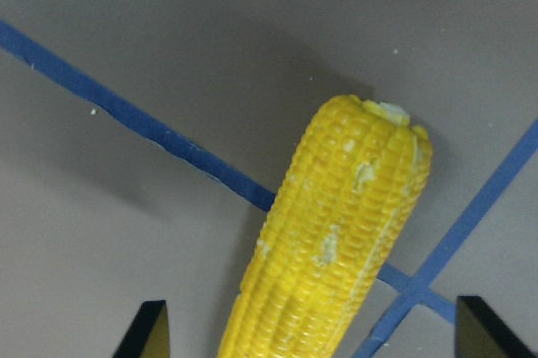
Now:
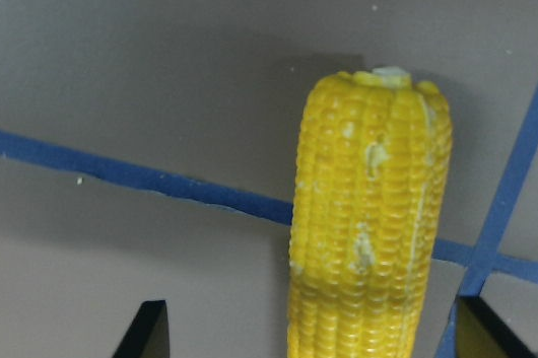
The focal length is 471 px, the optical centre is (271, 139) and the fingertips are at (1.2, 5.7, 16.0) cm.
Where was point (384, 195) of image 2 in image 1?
[360, 208]
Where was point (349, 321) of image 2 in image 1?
[297, 305]
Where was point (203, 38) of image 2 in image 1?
[248, 26]
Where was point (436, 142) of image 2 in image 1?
[415, 179]
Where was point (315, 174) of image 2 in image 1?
[308, 173]
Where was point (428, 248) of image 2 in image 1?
[379, 264]
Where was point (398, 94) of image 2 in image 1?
[398, 130]
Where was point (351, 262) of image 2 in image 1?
[315, 255]
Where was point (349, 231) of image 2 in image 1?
[322, 229]
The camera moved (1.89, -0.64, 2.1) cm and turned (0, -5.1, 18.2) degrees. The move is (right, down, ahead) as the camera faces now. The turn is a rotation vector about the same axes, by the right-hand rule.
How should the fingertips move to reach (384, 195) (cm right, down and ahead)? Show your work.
In image 1: (360, 208)
Lens distortion: small
Without the rotation = (360, 208) rotated by (0, 5.1, -18.2) degrees = (421, 171)
Parallax in x = 421 − 384 = 37 px
Pixels from centre = 421 − 271 = 150 px
Depth = (focal length × move right − pixels from centre × move ahead) ÷ parallax = (471 × 1.89 − 150 × 2.1) ÷ 37 = (890.19 − 315) ÷ 37 = 575.19 ÷ 37 = 15.5 cm
Right of the camera = (x − centre x) × depth ÷ focal length = (384 − 271) × 15.5 ÷ 471 = 3.7 cm
Down from the camera = (y − centre y) × depth ÷ focal length = (195 − 139) × 15.5 ÷ 471 = 1.8 cm
Offset = (right, down, depth) − fingertips = (3.7, 1.8, 15.5) − (1.2, 5.7, 16.0) = (2.5, -3.9, -0.5) cm
Between the fingers? no
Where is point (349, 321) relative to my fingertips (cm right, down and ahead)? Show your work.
In image 1: (297, 305)
Lens distortion: small
Without the rotation = (297, 305) rotated by (0, 5.1, -18.2) degrees = (390, 284)
Parallax in x = 390 − 349 = 41 px
Pixels from centre = 390 − 271 = 119 px
Depth = (focal length × move right − pixels from centre × move ahead) ÷ parallax = (471 × 1.89 − 119 × 2.1) ÷ 41 = (890.19 − 249.9) ÷ 41 = 640.29 ÷ 41 = 15.6 cm
Right of the camera = (x − centre x) × depth ÷ focal length = (349 − 271) × 15.6 ÷ 471 = 2.6 cm
Down from the camera = (y − centre y) × depth ÷ focal length = (321 − 139) × 15.6 ÷ 471 = 6.0 cm
Offset = (right, down, depth) − fingertips = (2.6, 6.0, 15.6) − (1.2, 5.7, 16.0) = (1.4, 0.3, -0.4) cm
Between the fingers? yes
